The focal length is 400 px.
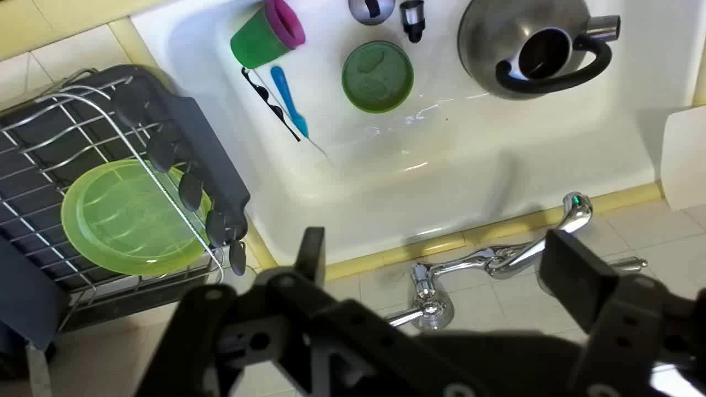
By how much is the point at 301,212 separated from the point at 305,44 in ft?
1.066

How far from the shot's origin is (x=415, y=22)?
635mm

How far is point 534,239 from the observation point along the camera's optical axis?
2.243 feet

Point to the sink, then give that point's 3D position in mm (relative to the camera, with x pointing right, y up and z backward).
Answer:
(397, 200), at (82, -2, -789)

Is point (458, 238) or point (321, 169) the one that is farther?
point (321, 169)

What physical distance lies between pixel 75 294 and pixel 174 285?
192 mm

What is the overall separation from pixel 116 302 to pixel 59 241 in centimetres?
12.3

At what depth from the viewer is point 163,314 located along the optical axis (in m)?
0.774

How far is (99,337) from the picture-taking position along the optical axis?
2.621 feet

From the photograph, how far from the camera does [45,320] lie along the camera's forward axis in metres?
0.618

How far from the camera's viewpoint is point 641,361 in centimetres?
7.8

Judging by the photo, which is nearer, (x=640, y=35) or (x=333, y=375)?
(x=333, y=375)

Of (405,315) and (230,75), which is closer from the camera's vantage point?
(405,315)

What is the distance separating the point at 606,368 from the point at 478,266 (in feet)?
1.667

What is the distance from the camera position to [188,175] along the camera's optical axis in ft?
1.639

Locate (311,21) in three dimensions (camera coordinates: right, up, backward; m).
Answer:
(-0.070, 0.285, -0.646)

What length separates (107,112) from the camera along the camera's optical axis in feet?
1.580

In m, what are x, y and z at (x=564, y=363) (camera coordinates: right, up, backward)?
(0.044, -0.035, -0.086)
